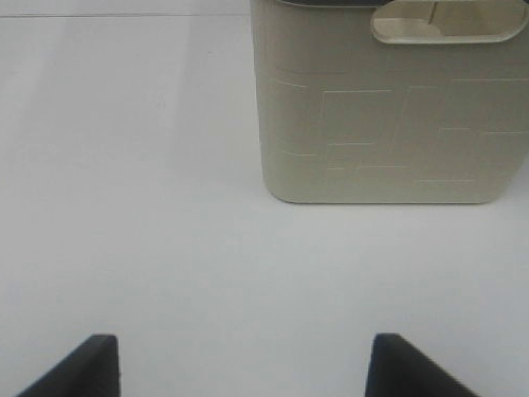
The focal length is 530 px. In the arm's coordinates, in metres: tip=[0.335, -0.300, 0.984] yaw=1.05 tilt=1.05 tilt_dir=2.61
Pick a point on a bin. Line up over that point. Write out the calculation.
Bin: pixel (401, 116)
Where the gripper would land: below the picture
Gap right in the picture ≈ 0.111 m
Gap up in the picture ≈ 0.230 m
Picture right, in the arm's axes = (cos(yaw), sin(yaw)) = (cos(1.05), sin(1.05)) = (0.498, 0.867)
Picture up, in the arm's axes = (-sin(yaw), cos(yaw)) = (-0.867, 0.498)
Move = gap right × picture right + gap up × picture up = 0.111 × (0.498, 0.867) + 0.230 × (-0.867, 0.498) = (-0.144, 0.211) m
Goal = tip + move = (0.335, -0.300) + (-0.144, 0.211) = (0.191, -0.089) m
Length of the move = √((-0.144)² + 0.211²) = 0.255 m
Already lined up (within 0.02 m)? 0.255 ≥ 0.02, so no
